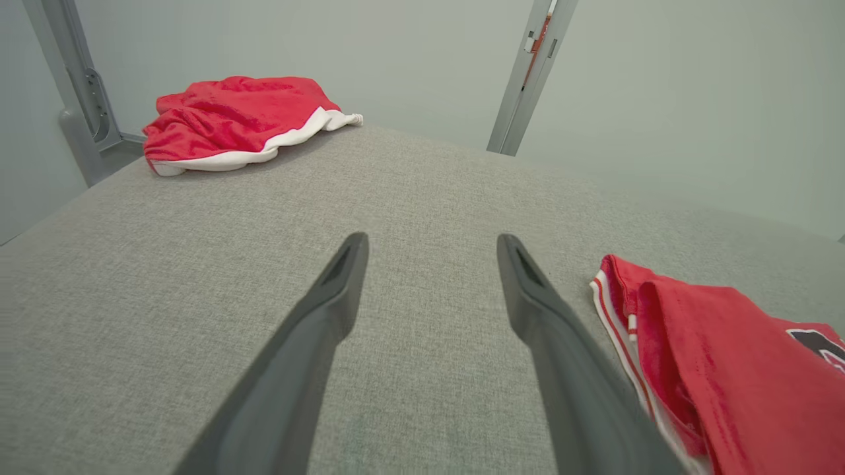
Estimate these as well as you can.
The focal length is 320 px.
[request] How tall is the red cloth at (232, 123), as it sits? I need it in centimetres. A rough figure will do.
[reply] 3
